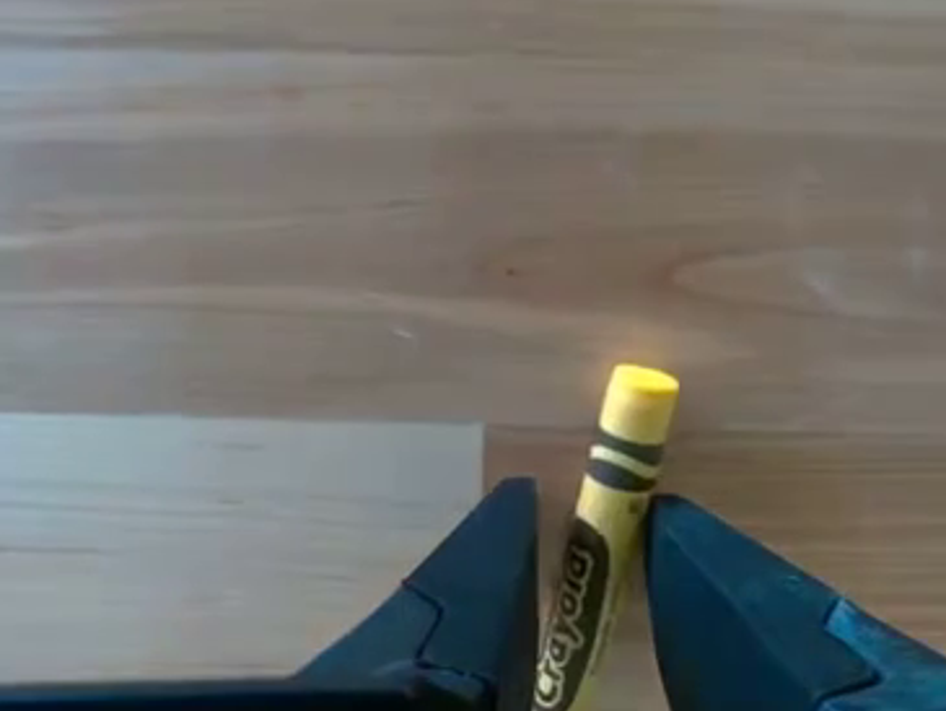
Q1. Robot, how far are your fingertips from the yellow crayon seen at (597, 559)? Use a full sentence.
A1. The distance separating the yellow crayon seen at (597, 559) from the fingertips is 5 mm.

